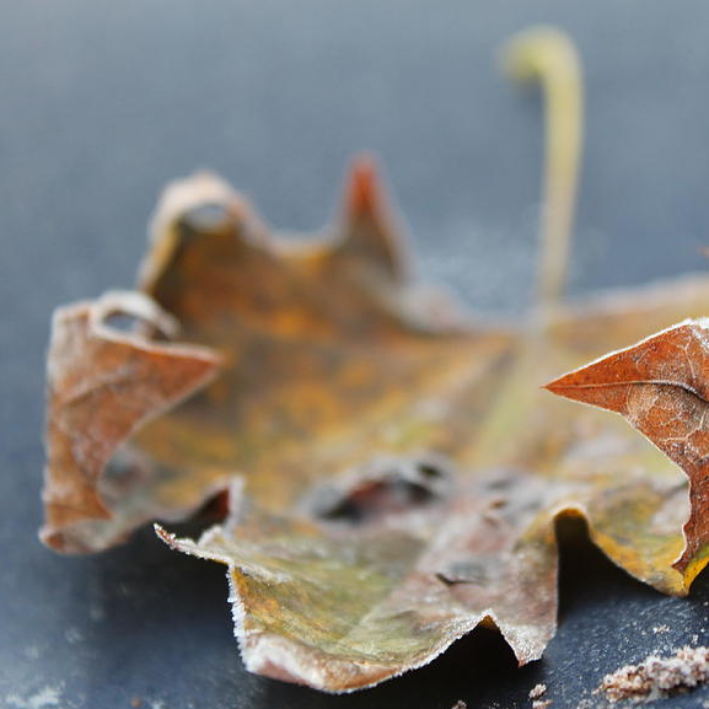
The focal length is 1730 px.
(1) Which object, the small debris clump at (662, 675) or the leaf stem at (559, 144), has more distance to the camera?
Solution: the leaf stem
